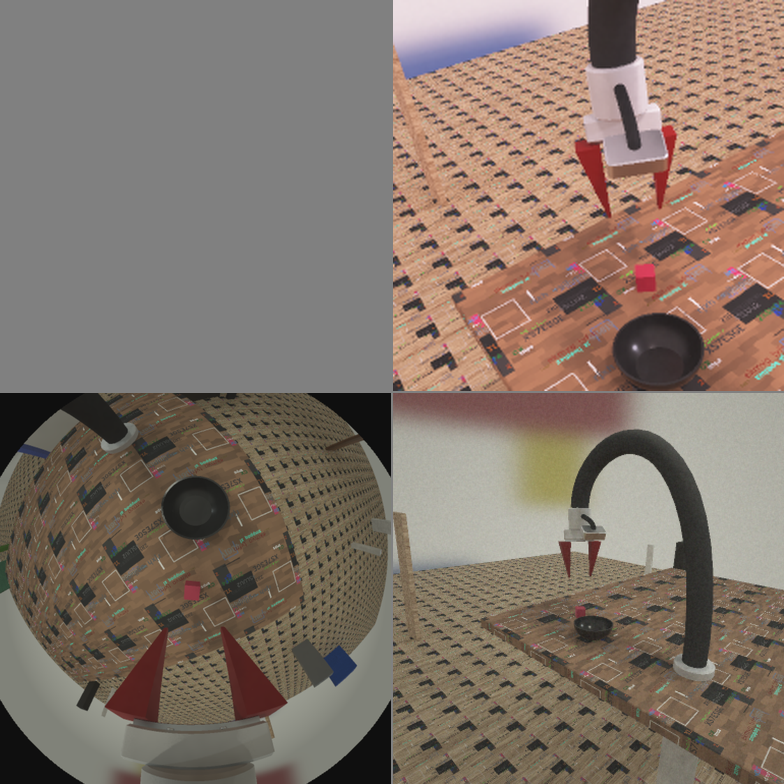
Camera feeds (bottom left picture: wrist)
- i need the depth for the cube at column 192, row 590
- 25.6 cm
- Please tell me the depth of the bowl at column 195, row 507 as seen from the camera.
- 22.4 cm
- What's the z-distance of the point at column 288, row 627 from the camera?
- 139.0 cm
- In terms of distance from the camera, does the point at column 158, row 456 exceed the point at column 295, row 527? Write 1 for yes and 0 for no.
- 0
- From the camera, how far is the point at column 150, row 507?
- 22.6 cm
